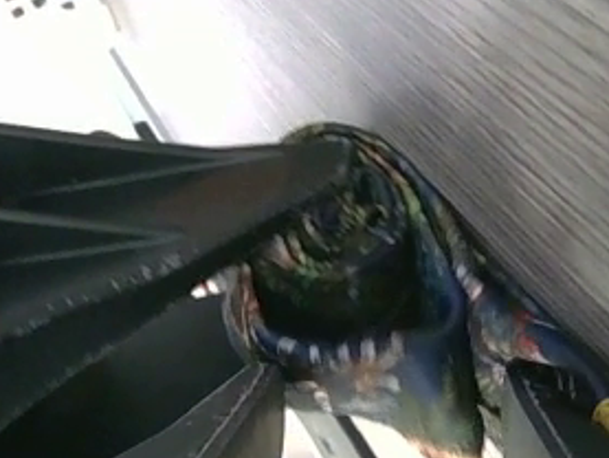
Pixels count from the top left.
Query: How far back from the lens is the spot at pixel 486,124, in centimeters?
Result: Approx. 12.5 centimeters
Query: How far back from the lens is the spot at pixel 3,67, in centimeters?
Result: Approx. 63.4 centimeters
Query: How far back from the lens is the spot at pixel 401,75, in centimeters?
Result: Approx. 14.8 centimeters
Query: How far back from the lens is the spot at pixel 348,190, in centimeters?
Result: Approx. 16.5 centimeters
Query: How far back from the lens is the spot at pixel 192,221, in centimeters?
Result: Approx. 16.2 centimeters
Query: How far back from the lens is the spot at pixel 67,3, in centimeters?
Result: Approx. 51.8 centimeters
